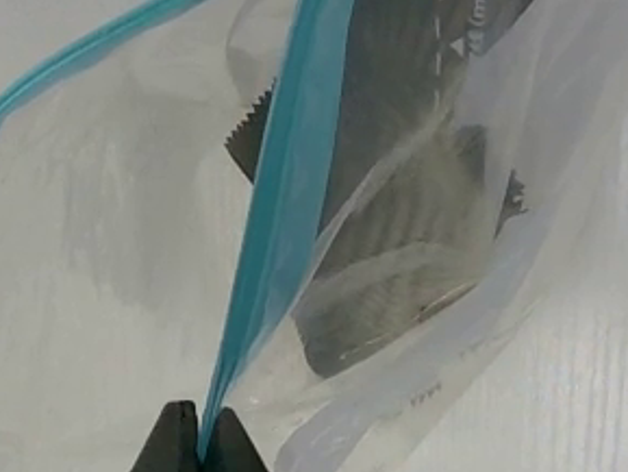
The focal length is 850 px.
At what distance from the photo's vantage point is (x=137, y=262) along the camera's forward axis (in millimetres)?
331

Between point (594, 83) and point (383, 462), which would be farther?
point (383, 462)

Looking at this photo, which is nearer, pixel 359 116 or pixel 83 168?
pixel 359 116

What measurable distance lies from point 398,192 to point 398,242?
0.055 ft

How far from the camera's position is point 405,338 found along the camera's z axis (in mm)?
303

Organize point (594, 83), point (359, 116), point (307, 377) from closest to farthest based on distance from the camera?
point (594, 83) < point (359, 116) < point (307, 377)

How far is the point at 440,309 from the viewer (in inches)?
11.74

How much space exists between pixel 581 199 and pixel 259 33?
0.118m

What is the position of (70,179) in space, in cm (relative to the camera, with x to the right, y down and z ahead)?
(-9.7, -2.2, 33.3)

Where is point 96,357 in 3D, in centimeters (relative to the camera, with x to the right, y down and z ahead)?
(-9.1, 5.1, 34.6)

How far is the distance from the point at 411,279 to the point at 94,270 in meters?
0.128

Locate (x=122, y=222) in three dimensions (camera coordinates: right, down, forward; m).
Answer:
(-0.075, -0.005, 0.330)

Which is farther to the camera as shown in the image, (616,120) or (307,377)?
(307,377)

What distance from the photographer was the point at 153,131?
31.8 cm

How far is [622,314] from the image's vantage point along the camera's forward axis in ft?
0.927

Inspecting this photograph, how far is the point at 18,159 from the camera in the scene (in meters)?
0.337

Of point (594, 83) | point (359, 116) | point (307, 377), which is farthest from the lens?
point (307, 377)

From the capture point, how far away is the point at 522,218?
11.24 inches

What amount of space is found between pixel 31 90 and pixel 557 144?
0.188 m

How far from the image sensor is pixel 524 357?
11.56 inches

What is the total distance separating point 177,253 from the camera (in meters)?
0.325

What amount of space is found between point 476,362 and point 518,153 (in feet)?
0.235

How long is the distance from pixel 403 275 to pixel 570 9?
0.096 m
